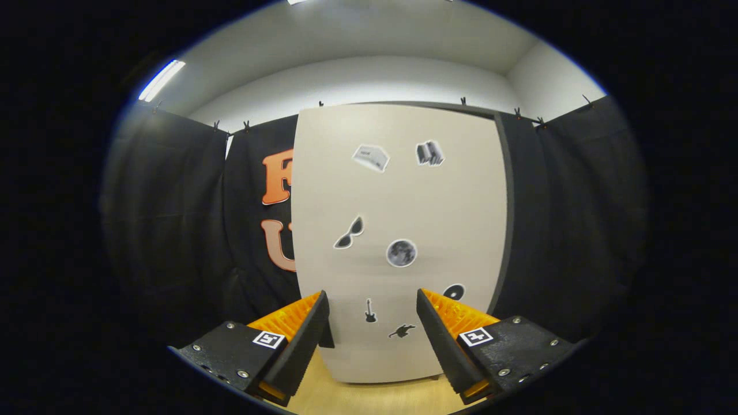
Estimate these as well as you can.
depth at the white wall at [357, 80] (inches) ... 32.4
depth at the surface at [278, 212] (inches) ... 30.9
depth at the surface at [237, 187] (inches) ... 31.7
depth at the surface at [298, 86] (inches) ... 33.9
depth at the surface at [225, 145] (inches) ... 31.3
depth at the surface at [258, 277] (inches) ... 33.0
